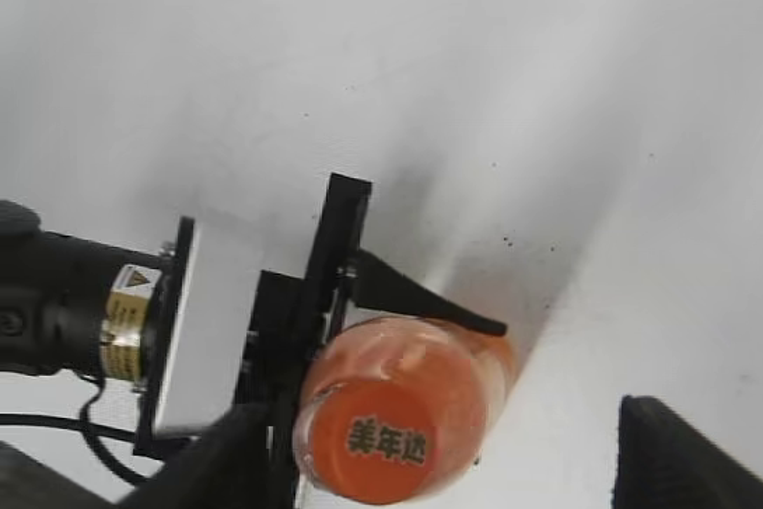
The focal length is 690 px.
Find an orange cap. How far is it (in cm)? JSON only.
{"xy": [371, 433], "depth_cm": 16.3}
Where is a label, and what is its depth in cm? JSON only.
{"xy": [135, 283], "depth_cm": 27.5}
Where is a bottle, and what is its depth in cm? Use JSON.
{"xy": [406, 393], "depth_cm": 16.6}
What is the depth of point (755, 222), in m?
0.378
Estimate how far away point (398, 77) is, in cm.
40.9
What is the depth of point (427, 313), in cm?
28.7
